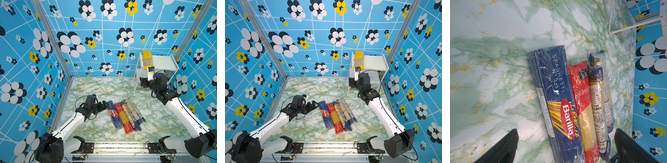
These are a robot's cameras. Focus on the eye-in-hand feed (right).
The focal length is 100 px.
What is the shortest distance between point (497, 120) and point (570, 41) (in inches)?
8.52

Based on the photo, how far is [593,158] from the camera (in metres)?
0.27

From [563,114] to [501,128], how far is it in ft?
0.34

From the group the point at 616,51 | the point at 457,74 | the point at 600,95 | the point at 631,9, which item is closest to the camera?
the point at 457,74

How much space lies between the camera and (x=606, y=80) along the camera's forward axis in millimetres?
303

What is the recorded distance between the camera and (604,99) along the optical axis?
1.010ft

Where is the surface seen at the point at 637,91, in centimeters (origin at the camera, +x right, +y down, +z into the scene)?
(53.6, 6.2, 63.7)

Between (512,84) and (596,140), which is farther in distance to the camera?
(596,140)

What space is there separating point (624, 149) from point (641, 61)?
30.38 inches

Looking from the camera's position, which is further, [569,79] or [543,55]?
[569,79]

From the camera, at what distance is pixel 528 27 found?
186 mm

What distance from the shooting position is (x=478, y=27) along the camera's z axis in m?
0.14

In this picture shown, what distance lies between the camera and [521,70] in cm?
18.3

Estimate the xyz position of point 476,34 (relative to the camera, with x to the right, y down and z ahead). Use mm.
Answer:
(-113, -62, 144)

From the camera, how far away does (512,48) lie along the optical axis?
17.3cm

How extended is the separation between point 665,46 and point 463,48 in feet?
2.06

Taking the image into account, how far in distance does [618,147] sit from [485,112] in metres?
0.17

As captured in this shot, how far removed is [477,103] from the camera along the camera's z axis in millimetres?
150

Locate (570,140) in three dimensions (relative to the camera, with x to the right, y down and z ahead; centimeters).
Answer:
(2.5, 11.1, 20.5)

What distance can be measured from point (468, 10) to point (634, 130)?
2.948 feet

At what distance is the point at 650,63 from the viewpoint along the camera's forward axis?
1.929 ft

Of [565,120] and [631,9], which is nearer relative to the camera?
[565,120]

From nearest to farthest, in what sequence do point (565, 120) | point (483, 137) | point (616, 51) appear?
1. point (483, 137)
2. point (565, 120)
3. point (616, 51)
